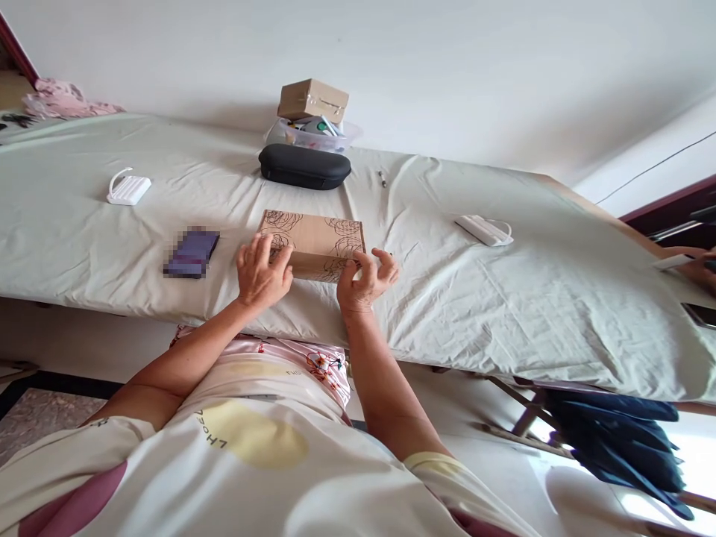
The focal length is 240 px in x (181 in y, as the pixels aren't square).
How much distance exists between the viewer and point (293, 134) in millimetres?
872

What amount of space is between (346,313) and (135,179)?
0.71 metres

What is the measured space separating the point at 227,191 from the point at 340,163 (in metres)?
0.36

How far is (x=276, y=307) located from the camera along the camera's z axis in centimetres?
42.3

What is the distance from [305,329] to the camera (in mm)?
417

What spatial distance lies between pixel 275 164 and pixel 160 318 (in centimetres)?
65.1

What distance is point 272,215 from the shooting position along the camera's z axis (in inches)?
17.69

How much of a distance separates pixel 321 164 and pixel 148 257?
596 mm

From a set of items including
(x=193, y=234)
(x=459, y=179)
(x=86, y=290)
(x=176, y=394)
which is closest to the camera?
(x=176, y=394)

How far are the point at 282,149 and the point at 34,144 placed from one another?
82.4cm

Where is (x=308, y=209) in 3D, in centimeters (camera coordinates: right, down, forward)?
(-13.8, -22.6, 68.4)

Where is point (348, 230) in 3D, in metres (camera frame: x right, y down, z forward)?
(-0.020, -0.098, 0.488)

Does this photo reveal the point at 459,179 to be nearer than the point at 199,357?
No

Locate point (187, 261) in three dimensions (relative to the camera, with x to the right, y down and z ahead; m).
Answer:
(-0.320, -0.018, 0.379)

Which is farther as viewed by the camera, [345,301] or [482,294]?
[482,294]

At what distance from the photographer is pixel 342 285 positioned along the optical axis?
42.0 cm

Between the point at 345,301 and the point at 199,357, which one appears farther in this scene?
the point at 345,301

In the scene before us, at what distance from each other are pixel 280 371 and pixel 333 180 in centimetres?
71.8

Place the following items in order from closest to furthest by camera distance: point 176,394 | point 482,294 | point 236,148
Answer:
point 176,394
point 482,294
point 236,148

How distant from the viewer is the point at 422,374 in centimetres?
106.5

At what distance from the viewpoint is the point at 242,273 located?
345 mm

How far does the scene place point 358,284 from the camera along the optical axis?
0.41 metres

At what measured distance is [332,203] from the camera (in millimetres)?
746
